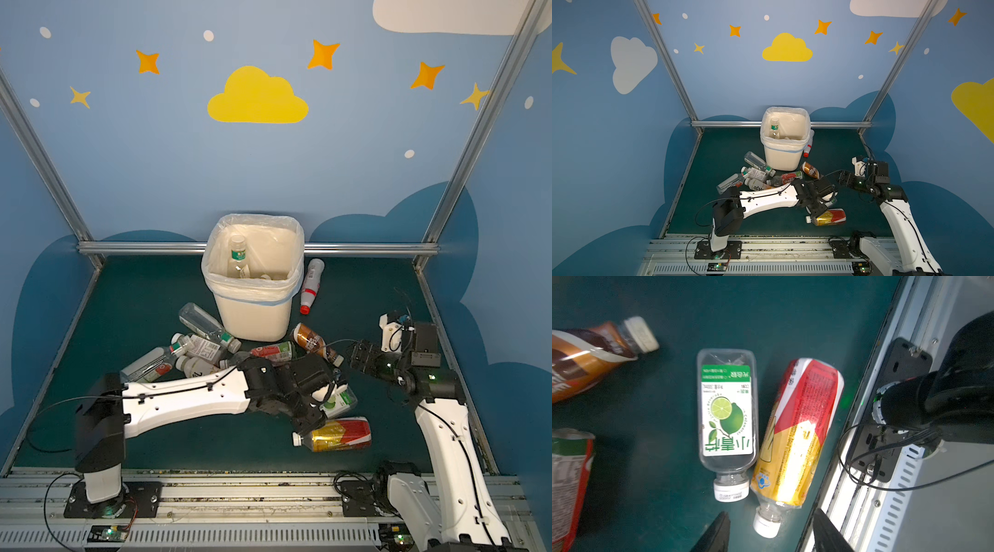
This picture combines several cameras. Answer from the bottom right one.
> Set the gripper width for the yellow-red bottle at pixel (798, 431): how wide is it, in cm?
6.1 cm, roughly.
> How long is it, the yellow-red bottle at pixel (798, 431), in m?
0.184 m or so.
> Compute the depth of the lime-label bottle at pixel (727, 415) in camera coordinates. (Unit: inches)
Its depth is about 6.7 in.
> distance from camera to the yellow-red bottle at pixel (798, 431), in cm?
Around 15.4 cm.
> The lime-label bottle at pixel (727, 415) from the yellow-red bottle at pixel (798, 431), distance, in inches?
About 3.1 in apart.
